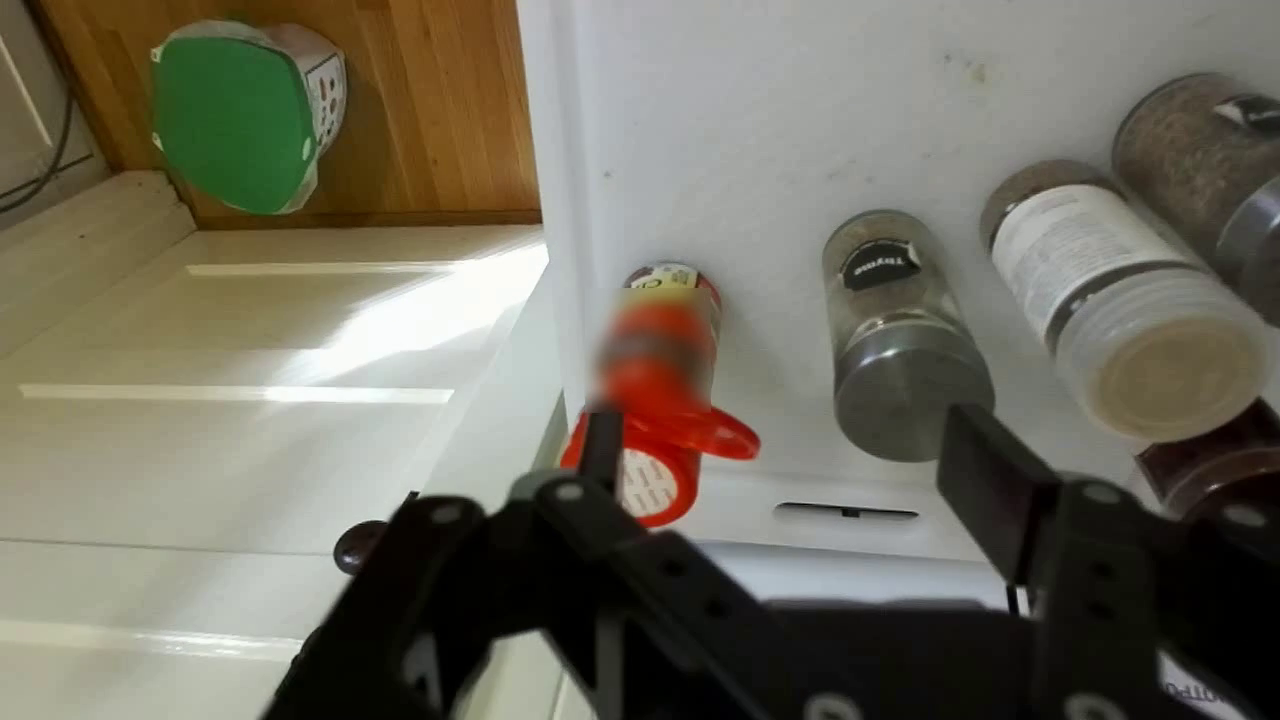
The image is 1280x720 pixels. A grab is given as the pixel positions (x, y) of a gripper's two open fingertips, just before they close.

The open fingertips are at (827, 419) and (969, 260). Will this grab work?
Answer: Yes

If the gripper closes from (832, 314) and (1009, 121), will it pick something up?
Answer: No

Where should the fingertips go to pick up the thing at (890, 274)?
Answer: [[795, 363], [1012, 323]]

